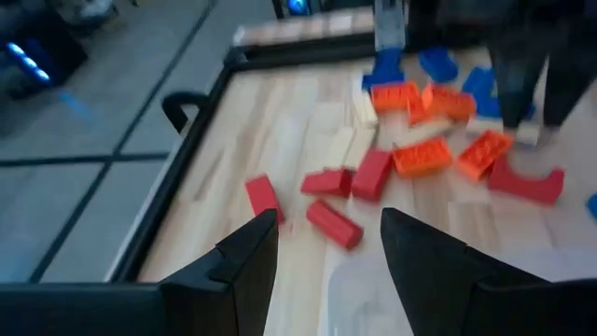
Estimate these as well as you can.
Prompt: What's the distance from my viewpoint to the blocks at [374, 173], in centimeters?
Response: 35.5 cm.

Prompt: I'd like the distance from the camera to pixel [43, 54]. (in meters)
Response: 2.681 m.

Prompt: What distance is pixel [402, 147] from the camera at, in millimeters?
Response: 376 mm.

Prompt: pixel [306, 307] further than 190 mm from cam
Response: Yep.

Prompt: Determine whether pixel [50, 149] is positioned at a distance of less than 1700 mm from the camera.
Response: Nope.

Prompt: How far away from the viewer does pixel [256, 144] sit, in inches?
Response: 18.4 in.

